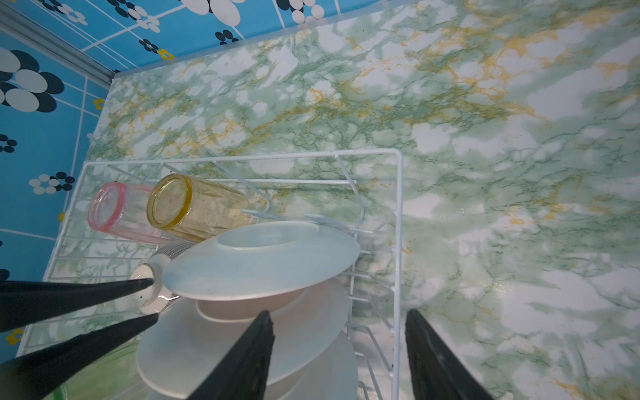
Suppose the pink tumbler gets bumped rightward in the photo. Does that move it toward the centre?
=> yes
After turning this image 90 degrees to the right, is the pink tumbler in the top or bottom half?
=> top
